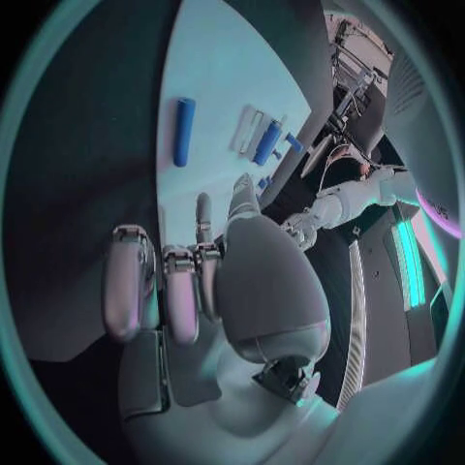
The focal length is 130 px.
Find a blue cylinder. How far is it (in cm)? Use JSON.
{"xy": [186, 107], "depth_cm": 7.7}
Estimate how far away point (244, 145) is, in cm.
16.8
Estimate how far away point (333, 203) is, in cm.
33.2
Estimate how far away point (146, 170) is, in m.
0.108
